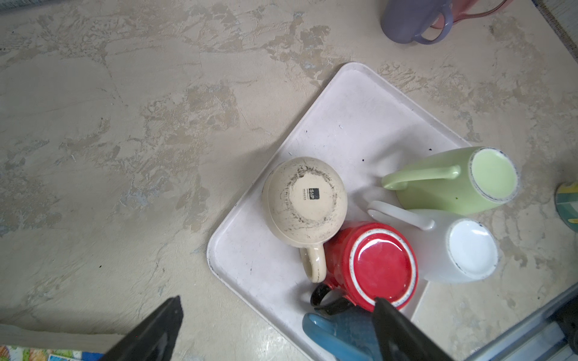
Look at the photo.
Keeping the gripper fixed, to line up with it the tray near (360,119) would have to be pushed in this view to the left.
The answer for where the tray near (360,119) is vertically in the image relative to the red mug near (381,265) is up.
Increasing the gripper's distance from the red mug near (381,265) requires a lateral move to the left.
